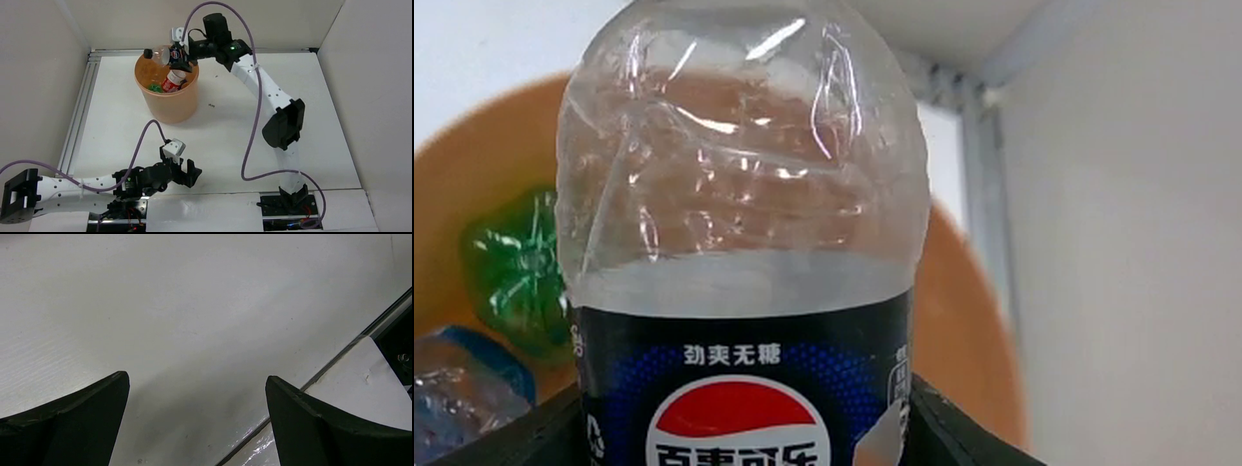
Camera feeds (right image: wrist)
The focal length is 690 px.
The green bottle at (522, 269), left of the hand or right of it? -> left
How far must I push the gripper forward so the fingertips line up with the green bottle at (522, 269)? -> about 8.5cm
